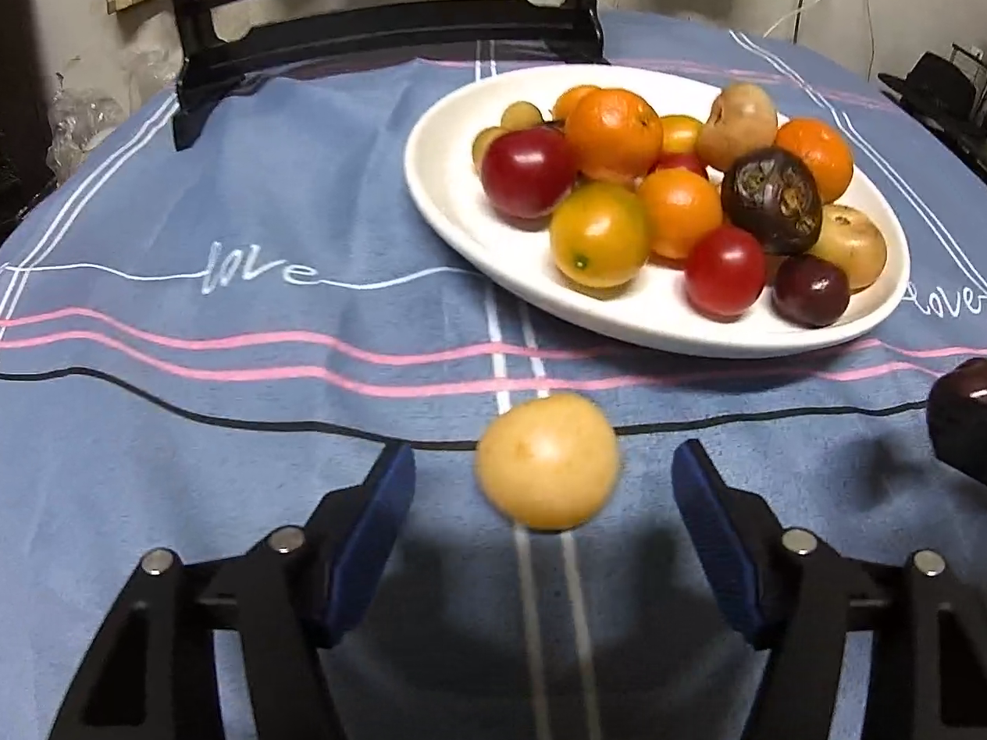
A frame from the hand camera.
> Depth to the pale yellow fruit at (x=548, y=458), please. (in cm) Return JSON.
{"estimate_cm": 11.5}
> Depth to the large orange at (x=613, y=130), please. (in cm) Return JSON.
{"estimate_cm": 19.6}
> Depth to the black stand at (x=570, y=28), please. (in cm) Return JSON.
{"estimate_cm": 36.1}
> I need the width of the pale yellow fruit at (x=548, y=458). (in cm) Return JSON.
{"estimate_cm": 3.7}
